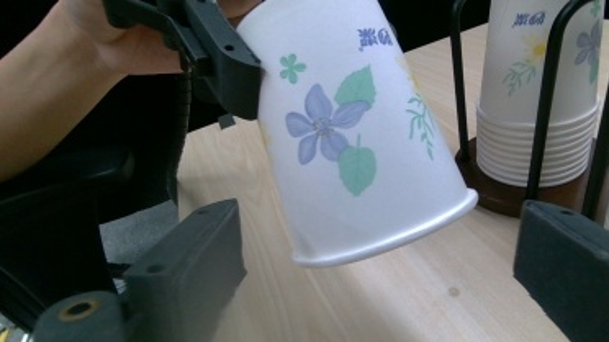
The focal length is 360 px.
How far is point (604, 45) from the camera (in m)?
0.420
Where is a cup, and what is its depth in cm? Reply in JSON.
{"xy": [372, 189], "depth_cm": 10.6}
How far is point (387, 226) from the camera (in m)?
0.105
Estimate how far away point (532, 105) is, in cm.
20.4
